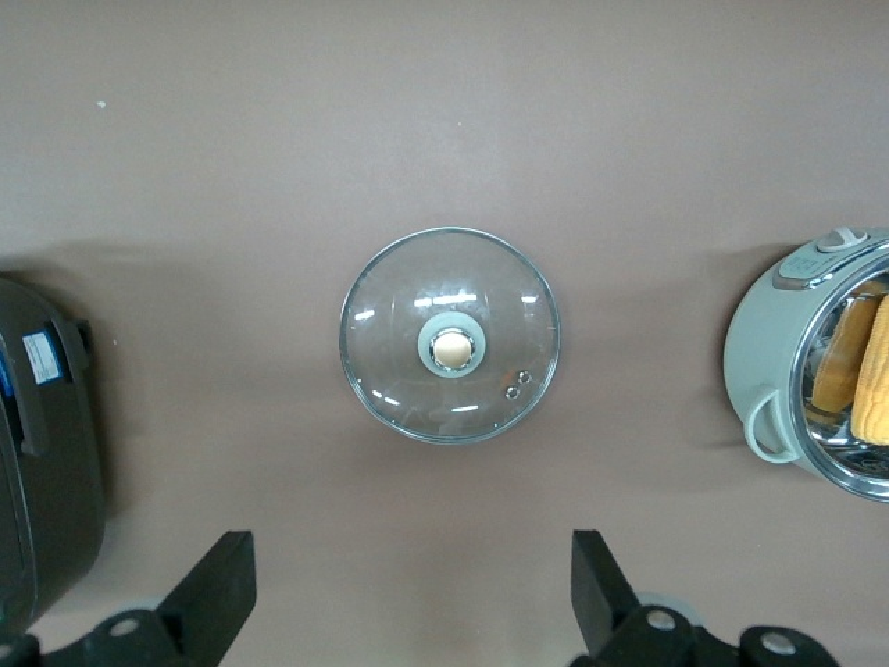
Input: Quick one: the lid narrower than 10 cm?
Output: no
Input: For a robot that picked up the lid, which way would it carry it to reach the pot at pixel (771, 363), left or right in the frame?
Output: right
